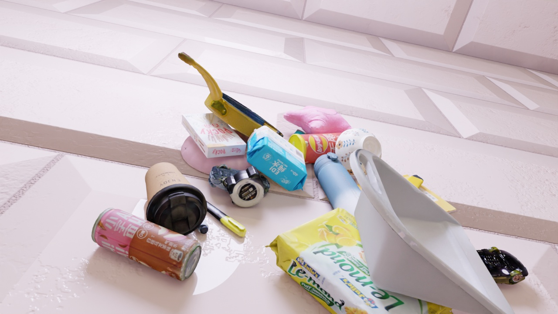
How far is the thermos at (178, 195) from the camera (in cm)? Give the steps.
Opposite edges: (172, 164), (172, 231)
True size across the view ≈ 10.9 cm
Size in the image = 231 − 164 = 67 px
Focal length ≈ 400 px
Depth = focal length × true size / size in the image = 400 × 10.9 / 67 = 65.1 cm
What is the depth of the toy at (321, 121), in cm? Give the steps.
Opposite edges: (285, 119), (345, 119)
True size across the view ≈ 15.7 cm
Size in the image = 345 − 285 = 60 px
Depth = focal length × true size / size in the image = 400 × 15.7 / 60 = 104.7 cm
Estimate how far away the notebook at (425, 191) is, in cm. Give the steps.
Opposite edges: (408, 175), (454, 211)
True size across the view ≈ 12.5 cm
Size in the image = √((454 − 408)² + (211 − 175)²) = 58 px
Depth = focal length × true size / size in the image = 400 × 12.5 / 58 = 86.2 cm
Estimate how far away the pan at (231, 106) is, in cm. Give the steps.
Opposite edges: (181, 52), (282, 136)
True size across the view ≈ 27.8 cm
Size in the image = √((282 − 181)² + (136 − 52)²) = 131 px
Depth = focal length × true size / size in the image = 400 × 27.8 / 131 = 84.9 cm
